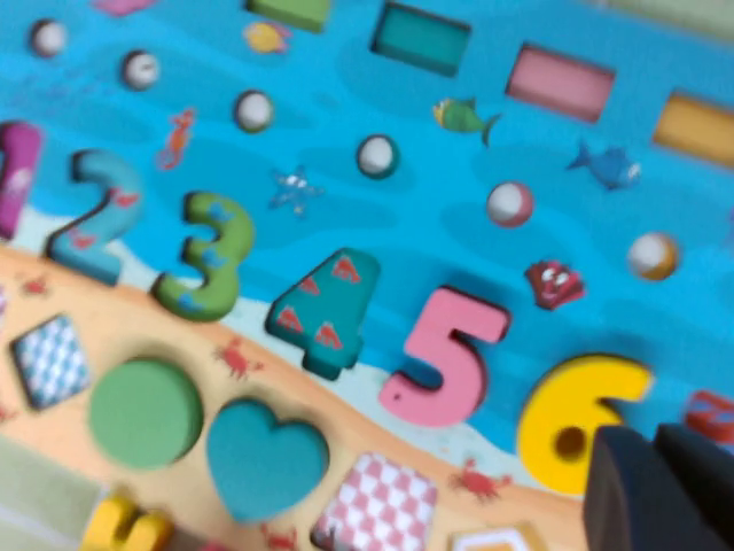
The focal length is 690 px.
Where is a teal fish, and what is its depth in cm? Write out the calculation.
Location: (454, 115)
Edges: (438, 104), (492, 127)
Span in the image = √((492 − 438)² + (127 − 104)²) = 59 px
Actual span ≈ 1.5 cm
Depth = focal length × actual span ÷ span in the image = 690 × 1.5 ÷ 59 = 17.5 cm
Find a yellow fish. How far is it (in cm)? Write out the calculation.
Location: (266, 37)
Edges: (243, 37), (288, 37)
Span in the image = 288 − 243 = 45 px
Actual span ≈ 1.3 cm
Depth = focal length × actual span ÷ span in the image = 690 × 1.3 ÷ 45 = 19.9 cm
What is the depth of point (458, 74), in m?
0.182
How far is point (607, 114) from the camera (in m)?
0.175
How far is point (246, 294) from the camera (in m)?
0.204
